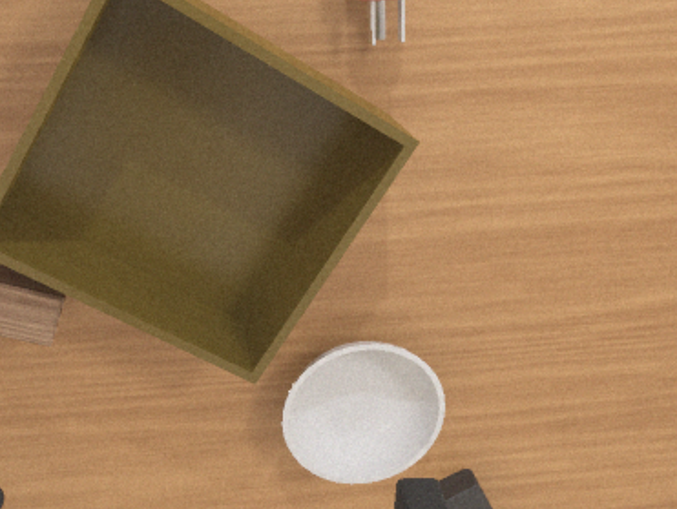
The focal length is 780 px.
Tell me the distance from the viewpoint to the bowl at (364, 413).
The camera is 0.428 meters from the bowl at (364, 413).
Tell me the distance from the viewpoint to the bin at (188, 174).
The camera is 0.359 meters from the bin at (188, 174).
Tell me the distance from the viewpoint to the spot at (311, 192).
The camera is 0.374 meters from the spot at (311, 192).
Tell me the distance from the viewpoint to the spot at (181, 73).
The camera is 0.340 meters from the spot at (181, 73).
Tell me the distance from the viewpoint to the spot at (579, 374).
The camera is 0.449 meters from the spot at (579, 374).
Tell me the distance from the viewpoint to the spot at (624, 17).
The camera is 0.374 meters from the spot at (624, 17).
